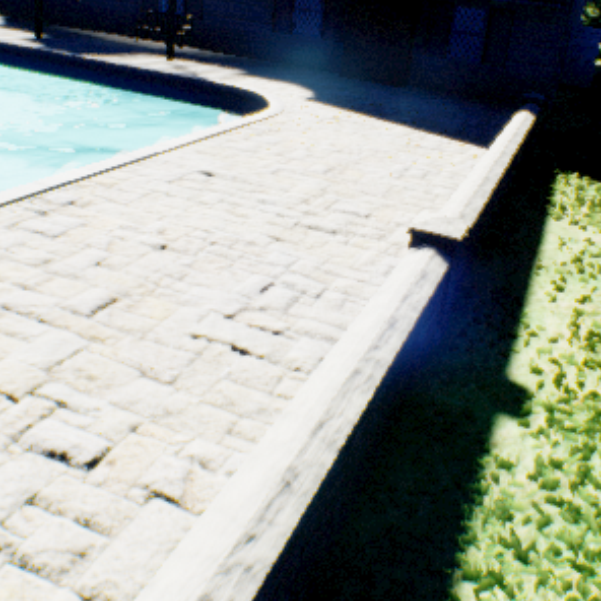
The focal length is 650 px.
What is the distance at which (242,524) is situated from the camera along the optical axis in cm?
273

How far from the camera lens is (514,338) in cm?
596

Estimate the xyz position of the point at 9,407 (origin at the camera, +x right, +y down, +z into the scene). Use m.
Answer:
(-1.85, 0.63, 4.55)

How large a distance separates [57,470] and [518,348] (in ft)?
12.4

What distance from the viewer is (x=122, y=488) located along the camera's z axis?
13.2ft

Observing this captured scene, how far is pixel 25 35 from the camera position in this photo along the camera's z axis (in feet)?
64.7

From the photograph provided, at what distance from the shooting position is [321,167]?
32.9ft

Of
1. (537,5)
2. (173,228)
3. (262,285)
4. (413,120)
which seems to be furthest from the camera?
(537,5)

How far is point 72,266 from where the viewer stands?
20.8 feet

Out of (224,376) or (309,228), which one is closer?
(224,376)

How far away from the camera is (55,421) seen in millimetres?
4465

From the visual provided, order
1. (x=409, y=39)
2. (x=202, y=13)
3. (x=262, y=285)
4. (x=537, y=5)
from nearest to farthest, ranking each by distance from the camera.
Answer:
(x=262, y=285)
(x=537, y=5)
(x=409, y=39)
(x=202, y=13)

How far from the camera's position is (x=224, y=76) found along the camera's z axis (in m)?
16.7

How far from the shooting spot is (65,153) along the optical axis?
17637mm

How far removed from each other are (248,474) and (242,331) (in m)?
2.62

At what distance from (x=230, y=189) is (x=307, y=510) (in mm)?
6254

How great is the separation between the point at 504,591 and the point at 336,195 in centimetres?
600

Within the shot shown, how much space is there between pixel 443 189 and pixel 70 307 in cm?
589

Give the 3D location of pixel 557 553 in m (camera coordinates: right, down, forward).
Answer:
(1.46, 1.37, 3.88)

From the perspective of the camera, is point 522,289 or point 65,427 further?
point 522,289

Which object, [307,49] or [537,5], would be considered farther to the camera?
[307,49]

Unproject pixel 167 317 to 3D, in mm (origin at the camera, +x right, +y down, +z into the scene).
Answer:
(-1095, 90, 5675)

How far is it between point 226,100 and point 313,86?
253 centimetres
